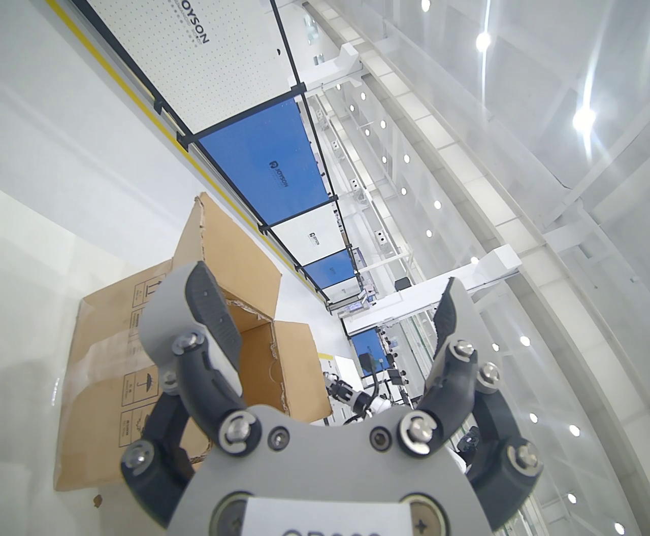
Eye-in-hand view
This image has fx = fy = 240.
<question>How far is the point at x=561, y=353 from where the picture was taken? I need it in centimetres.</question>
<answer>563 centimetres</answer>
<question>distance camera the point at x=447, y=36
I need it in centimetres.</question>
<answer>555 centimetres</answer>
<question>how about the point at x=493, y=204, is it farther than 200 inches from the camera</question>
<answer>Yes</answer>
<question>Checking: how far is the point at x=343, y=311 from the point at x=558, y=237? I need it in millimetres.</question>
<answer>5624 millimetres</answer>
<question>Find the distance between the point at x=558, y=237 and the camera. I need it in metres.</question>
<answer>5.61 metres</answer>
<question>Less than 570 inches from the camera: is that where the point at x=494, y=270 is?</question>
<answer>Yes</answer>
